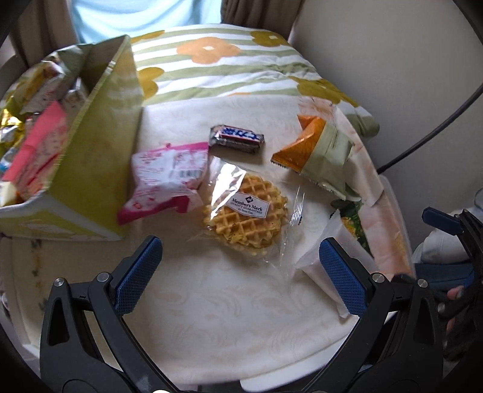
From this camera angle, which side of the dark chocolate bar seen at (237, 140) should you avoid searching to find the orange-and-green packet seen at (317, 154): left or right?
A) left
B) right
A
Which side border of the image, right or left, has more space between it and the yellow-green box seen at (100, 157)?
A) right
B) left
A
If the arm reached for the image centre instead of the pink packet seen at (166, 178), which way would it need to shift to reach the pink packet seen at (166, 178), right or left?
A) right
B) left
B
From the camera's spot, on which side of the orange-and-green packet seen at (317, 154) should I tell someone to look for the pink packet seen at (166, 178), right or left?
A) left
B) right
A
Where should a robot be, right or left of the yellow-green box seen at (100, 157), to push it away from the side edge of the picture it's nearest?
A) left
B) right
A
